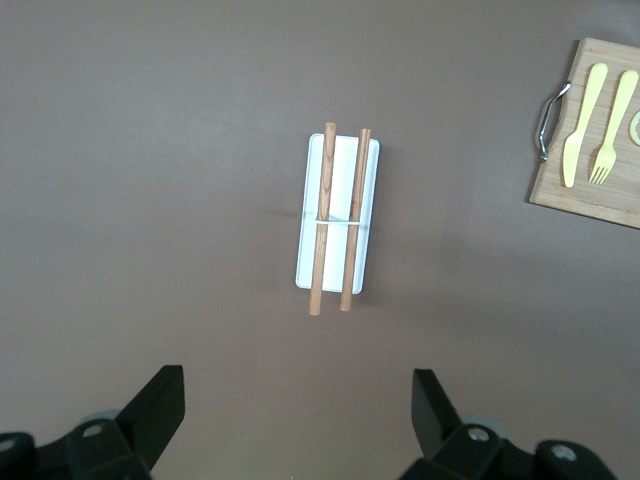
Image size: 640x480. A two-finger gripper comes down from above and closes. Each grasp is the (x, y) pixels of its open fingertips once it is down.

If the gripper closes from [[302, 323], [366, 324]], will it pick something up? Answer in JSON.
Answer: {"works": false, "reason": "misses"}

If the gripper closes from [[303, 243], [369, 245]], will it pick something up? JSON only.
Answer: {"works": true}

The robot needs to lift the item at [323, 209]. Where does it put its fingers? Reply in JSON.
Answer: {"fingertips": [[309, 219], [364, 224]]}

